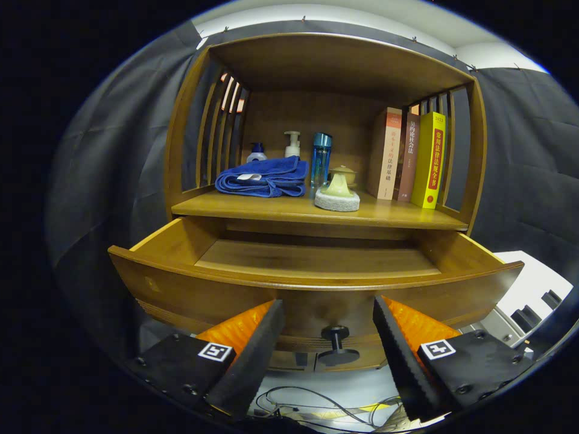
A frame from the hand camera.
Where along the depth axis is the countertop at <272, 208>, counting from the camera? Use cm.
30.8 centimetres

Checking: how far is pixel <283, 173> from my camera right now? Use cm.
40.0 centimetres

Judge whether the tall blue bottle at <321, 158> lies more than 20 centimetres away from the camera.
yes

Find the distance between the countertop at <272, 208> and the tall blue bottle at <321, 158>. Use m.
0.313 metres

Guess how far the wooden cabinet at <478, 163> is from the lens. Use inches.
8.6 inches

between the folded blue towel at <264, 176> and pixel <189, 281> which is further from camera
the folded blue towel at <264, 176>

